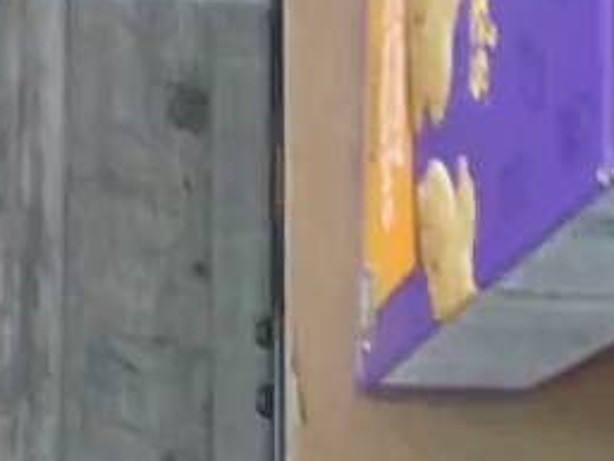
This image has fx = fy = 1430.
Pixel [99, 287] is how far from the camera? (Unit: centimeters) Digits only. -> 46.3
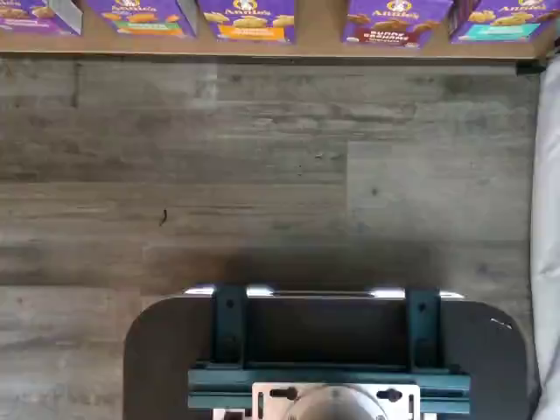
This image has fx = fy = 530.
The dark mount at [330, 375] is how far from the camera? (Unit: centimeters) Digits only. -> 58.3
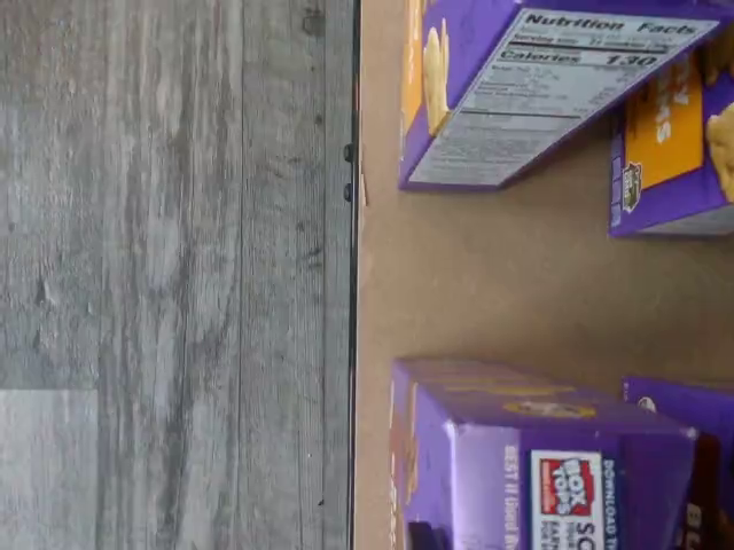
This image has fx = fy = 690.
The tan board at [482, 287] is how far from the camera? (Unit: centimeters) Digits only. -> 33.0
